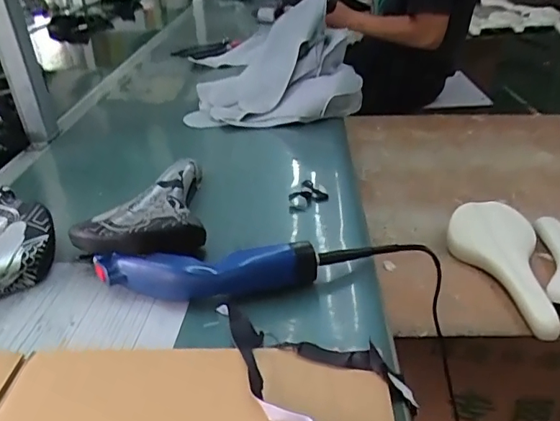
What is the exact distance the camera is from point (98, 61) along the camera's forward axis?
2.25m

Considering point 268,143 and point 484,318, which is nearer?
point 484,318

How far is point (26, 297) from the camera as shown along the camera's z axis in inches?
20.13

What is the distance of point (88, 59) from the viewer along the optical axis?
2263mm

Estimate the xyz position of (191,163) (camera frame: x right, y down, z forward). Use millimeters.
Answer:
(-122, -65, 693)

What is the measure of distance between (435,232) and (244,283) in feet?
1.77

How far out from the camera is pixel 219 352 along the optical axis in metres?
0.40

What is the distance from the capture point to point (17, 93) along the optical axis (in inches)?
32.86

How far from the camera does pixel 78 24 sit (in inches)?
81.58

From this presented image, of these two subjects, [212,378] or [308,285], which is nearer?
[212,378]

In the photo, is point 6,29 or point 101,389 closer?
point 101,389

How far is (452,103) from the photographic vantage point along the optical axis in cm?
166.9

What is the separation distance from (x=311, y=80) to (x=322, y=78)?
3.2cm

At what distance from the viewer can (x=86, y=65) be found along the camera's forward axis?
227.8cm

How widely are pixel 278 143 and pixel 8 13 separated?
483 millimetres

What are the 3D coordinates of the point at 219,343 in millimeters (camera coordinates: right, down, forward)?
(-55, 120, 456)

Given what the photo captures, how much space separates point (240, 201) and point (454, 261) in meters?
0.52

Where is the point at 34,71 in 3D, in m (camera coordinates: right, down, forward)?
(-0.395, -0.224, 0.815)

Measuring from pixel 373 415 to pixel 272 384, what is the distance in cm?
7.7

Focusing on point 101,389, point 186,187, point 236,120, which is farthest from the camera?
point 236,120

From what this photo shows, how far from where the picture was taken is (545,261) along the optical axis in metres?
0.83

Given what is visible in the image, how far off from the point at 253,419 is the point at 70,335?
0.21 meters

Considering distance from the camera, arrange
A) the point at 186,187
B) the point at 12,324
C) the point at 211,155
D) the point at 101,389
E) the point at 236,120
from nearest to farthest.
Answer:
1. the point at 101,389
2. the point at 12,324
3. the point at 186,187
4. the point at 236,120
5. the point at 211,155
